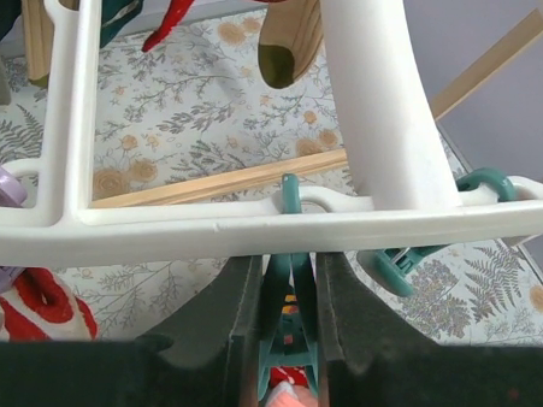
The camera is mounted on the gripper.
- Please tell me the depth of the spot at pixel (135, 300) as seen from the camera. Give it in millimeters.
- Maybe 536 millimeters.
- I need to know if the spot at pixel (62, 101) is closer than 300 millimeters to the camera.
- yes
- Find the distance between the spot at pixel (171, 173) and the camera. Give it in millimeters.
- The spot at pixel (171, 173) sits about 606 millimeters away.
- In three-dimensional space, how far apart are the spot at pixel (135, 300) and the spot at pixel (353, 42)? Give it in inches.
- Just about 17.8 inches.
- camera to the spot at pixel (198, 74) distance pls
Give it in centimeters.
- The depth is 67.6 centimeters.
